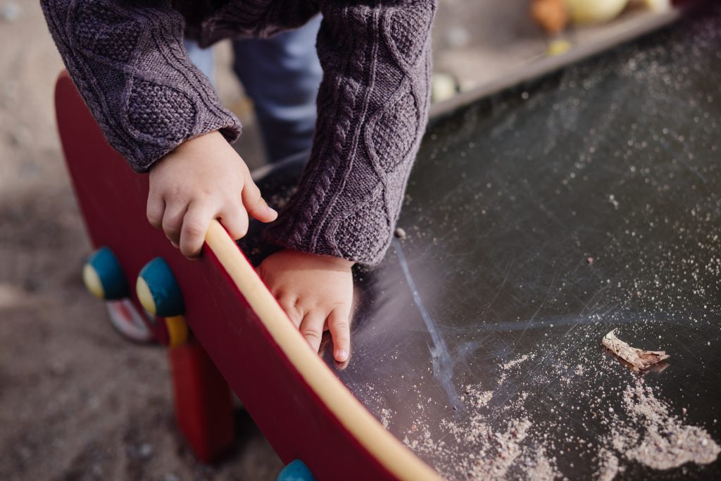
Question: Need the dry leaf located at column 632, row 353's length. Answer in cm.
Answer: 4 cm.

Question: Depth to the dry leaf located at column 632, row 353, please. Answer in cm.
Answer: 51 cm.

